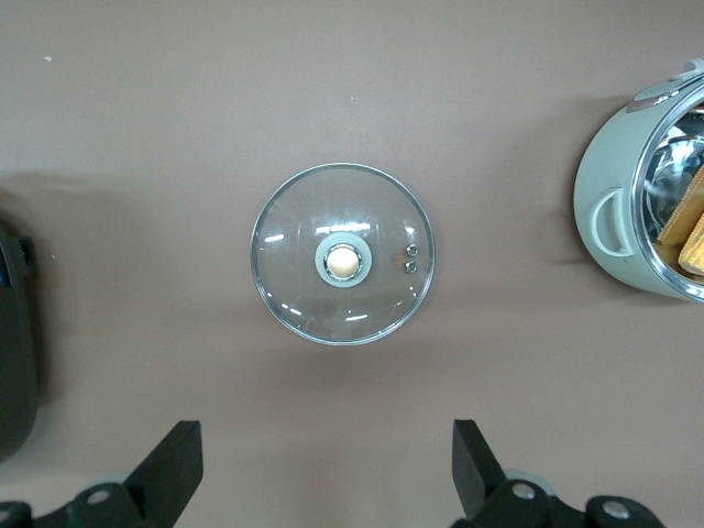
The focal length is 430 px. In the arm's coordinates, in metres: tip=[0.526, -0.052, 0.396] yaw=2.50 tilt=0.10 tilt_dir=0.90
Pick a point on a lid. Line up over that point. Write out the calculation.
Lid: at (343, 246)
Going straight down, the gripper lands at: (347, 265)
Gap right in the picture ≈ -0.005 m
Gap up in the picture ≈ 0.021 m
Picture right, in the arm's axes = (cos(yaw), sin(yaw)) = (cos(2.50), sin(2.50)) = (-0.801, 0.598)
Picture up, in the arm's axes = (-sin(yaw), cos(yaw)) = (-0.598, -0.801)
Move = gap right × picture right + gap up × picture up = -0.005 × (-0.801, 0.598) + 0.021 × (-0.598, -0.801) = (-0.009, -0.020) m
New position = tip + move = (0.526, -0.052) + (-0.009, -0.020) = (0.517, -0.072) m
Distance to move = √((-0.009)² + (-0.020)²) = 0.022 m
Lined up to begin with (within 0.02 m)? 0.022 ≥ 0.02, so no
